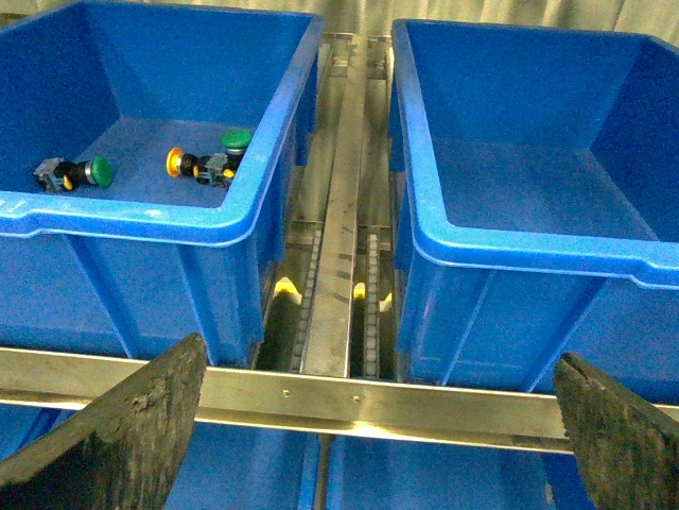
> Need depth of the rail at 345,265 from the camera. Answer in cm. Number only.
41.2
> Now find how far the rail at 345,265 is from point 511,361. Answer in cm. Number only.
17.3
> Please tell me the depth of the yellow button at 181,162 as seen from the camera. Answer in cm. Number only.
54.6
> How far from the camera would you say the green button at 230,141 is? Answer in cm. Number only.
56.4
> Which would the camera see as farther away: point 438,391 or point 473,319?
point 438,391
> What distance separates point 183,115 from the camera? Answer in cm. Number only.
66.3
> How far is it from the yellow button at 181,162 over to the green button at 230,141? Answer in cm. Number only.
6.9
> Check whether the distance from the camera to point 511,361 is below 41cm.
yes
